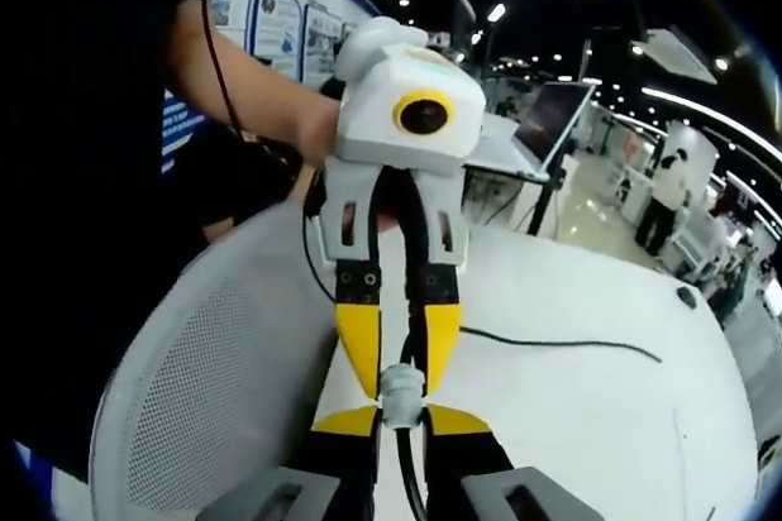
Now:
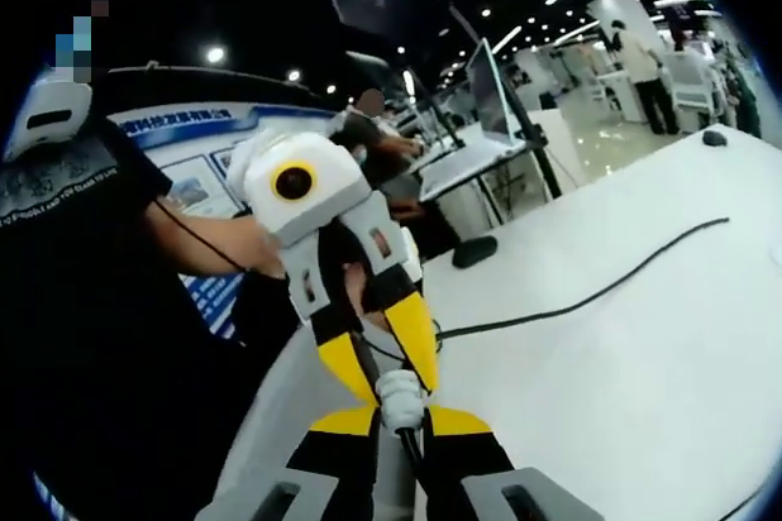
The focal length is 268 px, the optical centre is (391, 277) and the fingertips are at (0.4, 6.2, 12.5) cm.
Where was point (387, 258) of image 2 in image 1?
[447, 253]
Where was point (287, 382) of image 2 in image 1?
[213, 283]
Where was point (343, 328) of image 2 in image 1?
[370, 294]
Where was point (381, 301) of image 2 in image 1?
[423, 292]
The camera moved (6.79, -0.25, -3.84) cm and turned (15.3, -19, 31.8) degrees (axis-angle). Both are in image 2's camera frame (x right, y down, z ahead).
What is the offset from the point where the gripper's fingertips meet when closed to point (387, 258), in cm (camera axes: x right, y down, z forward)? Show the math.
In image 1: (447, 253)
Lens distortion: small
Without the rotation = (447, 253) rotated by (-15.3, 19, -31.8) degrees = (541, 268)
Disparity in x = 541 - 387 = 154 px
Pixels from centre = 541 - 391 = 150 px
Depth = (focal length * move right - pixels from centre * move ahead) / disparity = (268 * 6.79 - 150 * (-3.84)) / 154 = (1819.72 - (-576)) / 154 = 2395.72 / 154 = 15.6 cm
Right of the camera = (x - centre x) * depth / focal length = (387 - 391) * 15.6 / 268 = -0.2 cm
Down from the camera = (y - centre y) * depth / focal length = (258 - 277) * 15.6 / 268 = -1.1 cm
From the fingertips = (right, down, depth) - fingertips = (-0.2, -1.1, 15.6) - (0.4, 6.2, 12.5) = (-0.6, -7.3, 3.1) cm
Between the fingers? no
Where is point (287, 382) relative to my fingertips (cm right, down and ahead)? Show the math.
In image 1: (213, 283)
Lens distortion: too large to triangulate
Depth ≈ 27.9 cm
Right of the camera ≈ -12.0 cm
Down from the camera ≈ 12.3 cm
From the fingertips = (right, down, depth) - fingertips = (-12.0, 12.3, 27.9) - (0.4, 6.2, 12.5) = (-12.4, 6.1, 15.4) cm
Between the fingers? no
